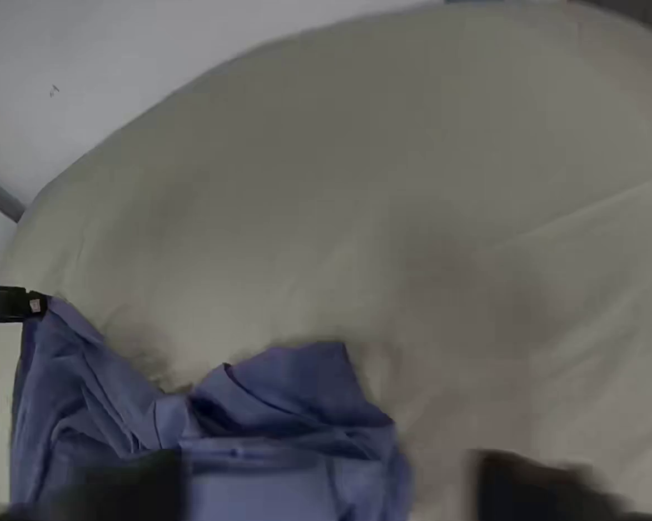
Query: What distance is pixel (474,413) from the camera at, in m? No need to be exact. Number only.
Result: 0.15
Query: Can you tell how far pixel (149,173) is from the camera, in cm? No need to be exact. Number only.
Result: 46
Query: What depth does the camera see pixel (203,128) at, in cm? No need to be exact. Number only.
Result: 48
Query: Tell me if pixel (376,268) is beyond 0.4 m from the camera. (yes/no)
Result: no
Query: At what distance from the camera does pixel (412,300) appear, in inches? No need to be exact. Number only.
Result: 8
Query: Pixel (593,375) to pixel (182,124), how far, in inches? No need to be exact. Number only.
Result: 27
